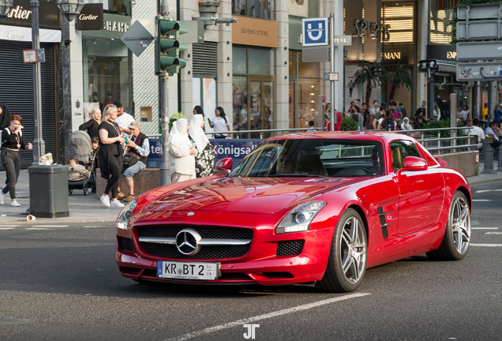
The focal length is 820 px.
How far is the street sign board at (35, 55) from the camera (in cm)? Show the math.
Edge pixels: (22, 56), (44, 55)
True span ≈ 38.9 cm
Apparent span = √((44 - 22)² + (56 - 55)²) = 22 px
Distance from the camera = focal length · true span / apparent span = 820 · 38.9 / 22 = 1449.9 cm
